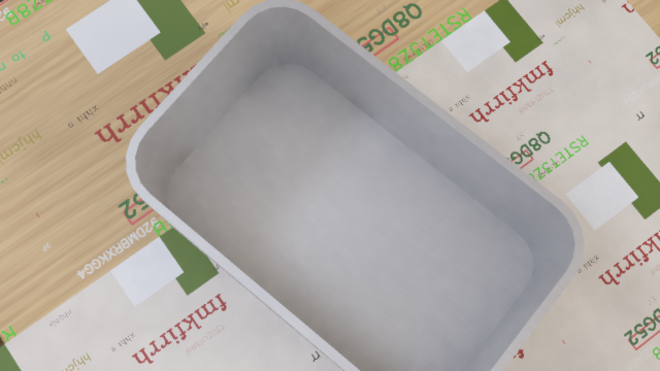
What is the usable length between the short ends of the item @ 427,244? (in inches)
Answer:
9.8
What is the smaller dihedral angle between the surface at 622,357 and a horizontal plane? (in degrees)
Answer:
0
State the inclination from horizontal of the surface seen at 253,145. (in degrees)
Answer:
0
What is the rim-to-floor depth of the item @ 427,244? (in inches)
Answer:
3.9
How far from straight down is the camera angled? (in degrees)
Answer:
13
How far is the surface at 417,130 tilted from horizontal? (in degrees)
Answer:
90
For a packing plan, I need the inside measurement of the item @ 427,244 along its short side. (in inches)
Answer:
5.9
